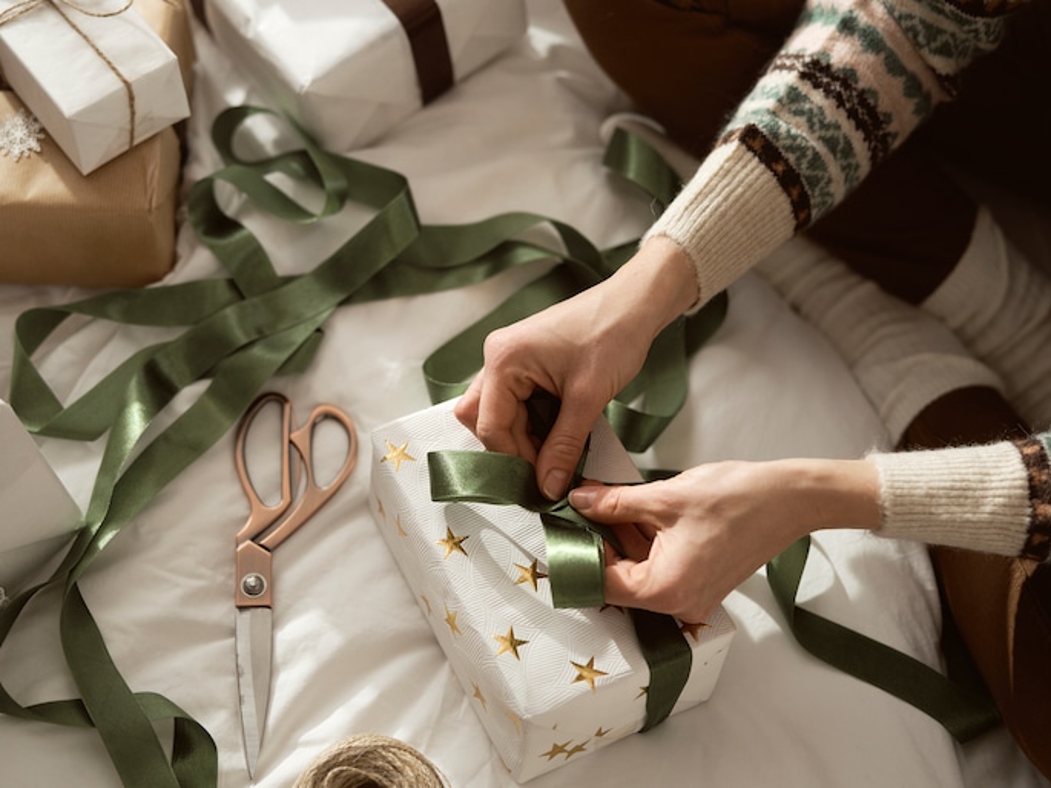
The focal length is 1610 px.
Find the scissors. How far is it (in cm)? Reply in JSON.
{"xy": [264, 543], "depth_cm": 84.2}
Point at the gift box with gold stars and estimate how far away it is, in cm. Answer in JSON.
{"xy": [514, 610], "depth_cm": 75.8}
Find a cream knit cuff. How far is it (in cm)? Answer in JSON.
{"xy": [726, 218], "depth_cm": 84.0}
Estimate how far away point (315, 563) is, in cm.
84.6
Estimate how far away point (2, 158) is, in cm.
87.7
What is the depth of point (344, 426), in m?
0.89
